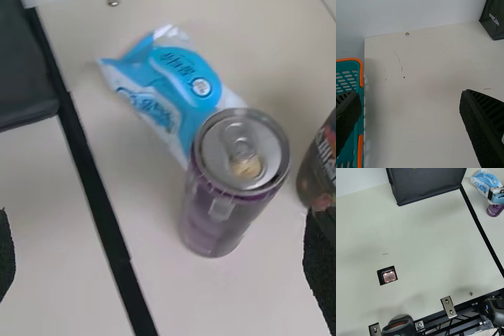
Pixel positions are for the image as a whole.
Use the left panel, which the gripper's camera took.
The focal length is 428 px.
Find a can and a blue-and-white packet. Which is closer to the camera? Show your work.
Can: at (233, 183), depth ≈ 23.2 cm
Blue-and-white packet: at (173, 85), depth ≈ 34.9 cm
Compare the depths: 23.2 < 34.9
Answer: can
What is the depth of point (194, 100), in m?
0.349
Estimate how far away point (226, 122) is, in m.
0.242
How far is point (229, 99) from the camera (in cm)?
36.4
